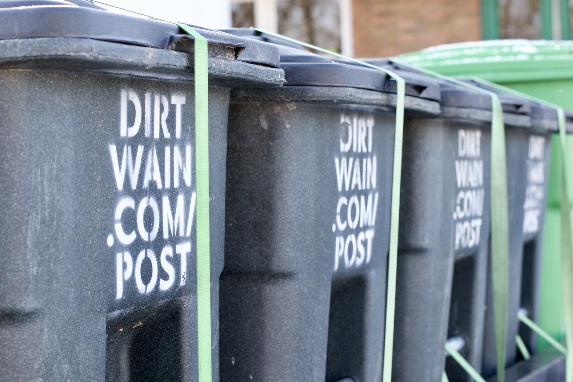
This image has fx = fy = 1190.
Input: Camera-to-bin lid at (335, 71) range?
Output: about 9.4 ft
Input: What is the distance between the camera and the spot at pixel (336, 197)?
Output: about 9.8 ft
Input: Estimate the distance from the camera to the spot at pixel (377, 315).
Output: about 10.5 ft
Input: Work out how far the spot at pixel (283, 133) is from the camera's viewpoint.
Output: about 9.4 ft
Input: So how far away from us is the spot at pixel (381, 182) in this picture?
Output: about 10.4 ft
